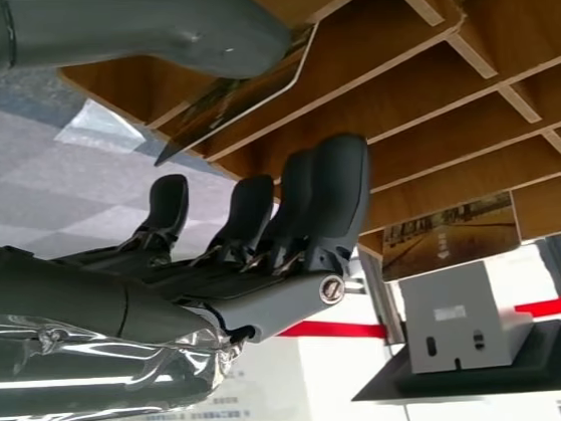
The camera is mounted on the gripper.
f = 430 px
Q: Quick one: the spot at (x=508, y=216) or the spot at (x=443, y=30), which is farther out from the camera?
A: spot at (x=508, y=216)
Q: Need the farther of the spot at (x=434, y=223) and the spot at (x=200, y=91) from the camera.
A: spot at (x=434, y=223)
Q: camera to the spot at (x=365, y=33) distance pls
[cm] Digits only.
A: 11.4
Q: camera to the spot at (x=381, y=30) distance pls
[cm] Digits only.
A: 11.1
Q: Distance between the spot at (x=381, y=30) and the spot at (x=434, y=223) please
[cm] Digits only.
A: 6.5
